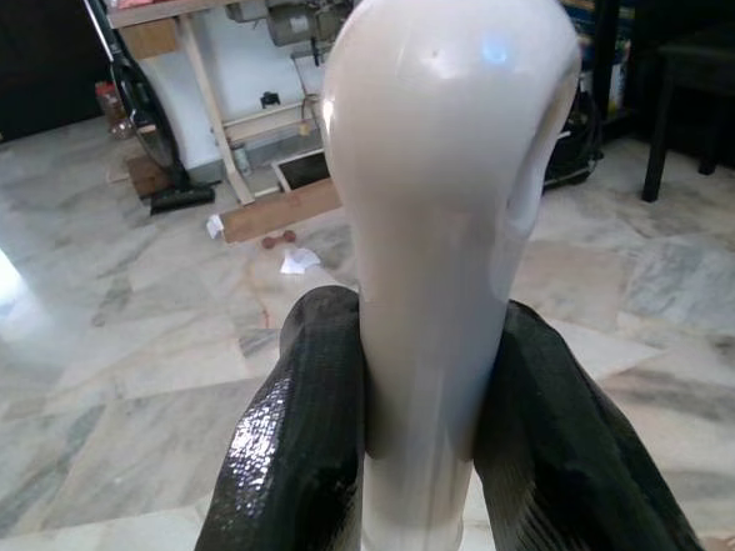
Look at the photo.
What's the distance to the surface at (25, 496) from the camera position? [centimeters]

~103.0 centimeters

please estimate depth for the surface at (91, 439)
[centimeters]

~111.8 centimeters

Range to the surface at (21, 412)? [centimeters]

~122.0 centimeters

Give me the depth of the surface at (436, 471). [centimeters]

~8.4 centimeters

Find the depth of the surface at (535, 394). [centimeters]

~6.5 centimeters

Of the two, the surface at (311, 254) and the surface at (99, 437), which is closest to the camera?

The surface at (99, 437)

